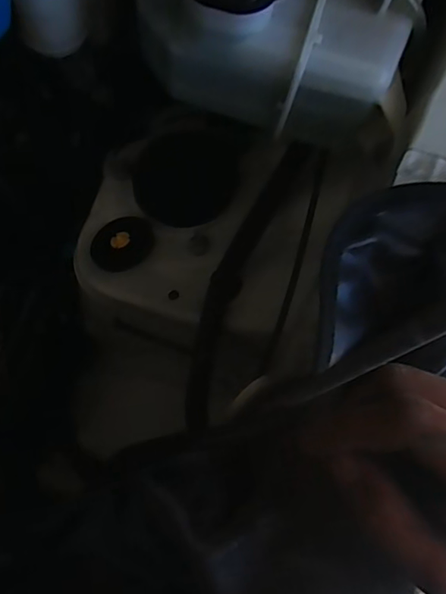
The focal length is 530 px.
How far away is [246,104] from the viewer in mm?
362

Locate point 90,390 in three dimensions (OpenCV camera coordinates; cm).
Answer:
(-14.5, 10.3, 55.9)

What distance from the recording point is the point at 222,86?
1.168ft

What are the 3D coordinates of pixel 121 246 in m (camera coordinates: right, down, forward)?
(-0.086, -0.040, 0.446)

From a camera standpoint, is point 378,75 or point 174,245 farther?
point 174,245

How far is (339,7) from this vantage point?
0.33m

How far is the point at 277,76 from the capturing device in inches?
13.15

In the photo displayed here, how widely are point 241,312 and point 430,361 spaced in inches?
7.20

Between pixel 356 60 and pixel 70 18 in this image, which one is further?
pixel 70 18

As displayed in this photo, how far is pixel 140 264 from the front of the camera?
450 millimetres

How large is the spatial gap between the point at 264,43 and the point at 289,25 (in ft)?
0.05

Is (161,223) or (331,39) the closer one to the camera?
(331,39)

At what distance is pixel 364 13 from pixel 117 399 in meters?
0.39

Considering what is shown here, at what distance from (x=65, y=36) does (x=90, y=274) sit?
0.18m

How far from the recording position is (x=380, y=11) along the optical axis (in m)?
0.33

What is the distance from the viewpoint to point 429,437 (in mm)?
195

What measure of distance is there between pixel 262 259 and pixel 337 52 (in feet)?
0.52

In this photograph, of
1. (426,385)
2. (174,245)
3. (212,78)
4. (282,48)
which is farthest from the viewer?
(174,245)

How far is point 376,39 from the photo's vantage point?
326 millimetres

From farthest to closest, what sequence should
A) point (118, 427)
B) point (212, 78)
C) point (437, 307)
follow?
point (118, 427), point (212, 78), point (437, 307)

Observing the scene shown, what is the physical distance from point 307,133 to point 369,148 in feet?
0.14

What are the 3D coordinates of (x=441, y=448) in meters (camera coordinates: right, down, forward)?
(0.078, 0.056, 0.195)

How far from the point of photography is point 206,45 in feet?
1.09
